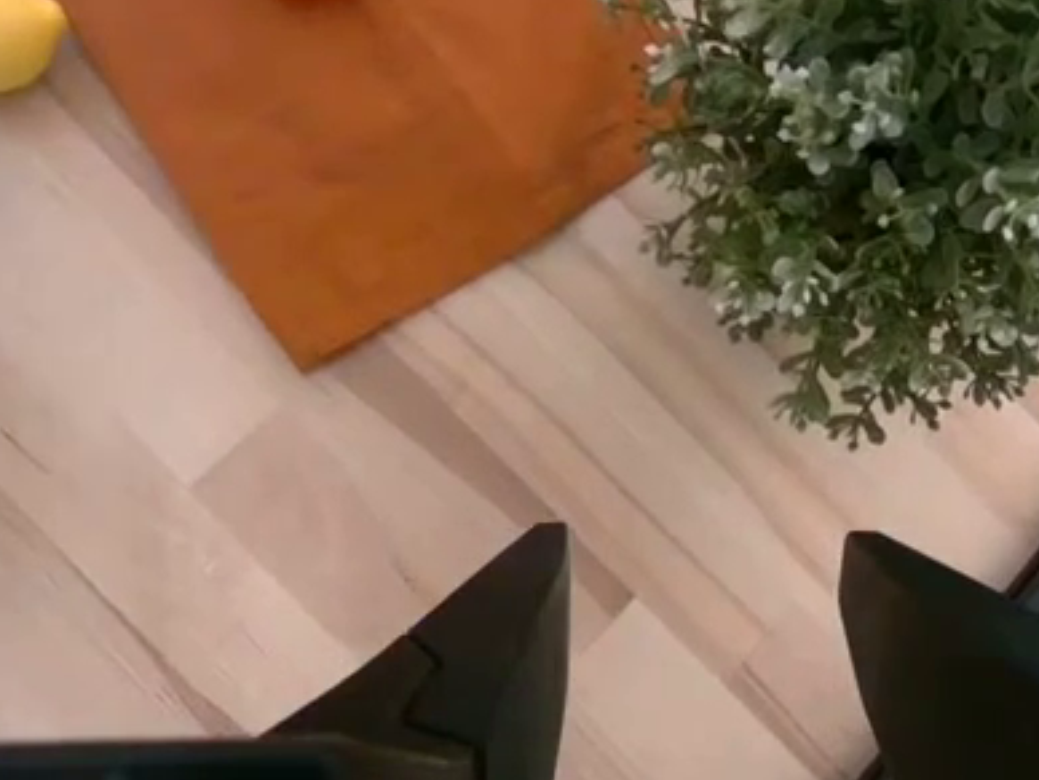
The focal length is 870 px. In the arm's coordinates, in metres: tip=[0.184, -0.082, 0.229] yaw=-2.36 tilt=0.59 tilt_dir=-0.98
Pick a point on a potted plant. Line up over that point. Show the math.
Potted plant: at (954, 97)
Spot straight below the gripper: (560, 595)
Offset right in the picture ~ 0.086 m
Offset up in the picture ~ 0.122 m
Picture right, in the arm's axes = (cos(yaw), sin(yaw)) = (cos(-2.36), sin(-2.36)) = (-0.710, -0.704)
Picture up, in the arm's axes = (-sin(yaw), cos(yaw)) = (0.704, -0.710)
Move = offset right * picture right + offset up * picture up = 0.086 * (-0.710, -0.704) + 0.122 * (0.704, -0.710) = (0.025, -0.147) m
New position = tip + move = (0.184, -0.082) + (0.025, -0.147) = (0.209, -0.229) m
Length of the move = sqrt(0.025**2 + (-0.147)**2) = 0.149 m
Lined up before moving (within 0.02 m)? 0.149 >= 0.02, so no
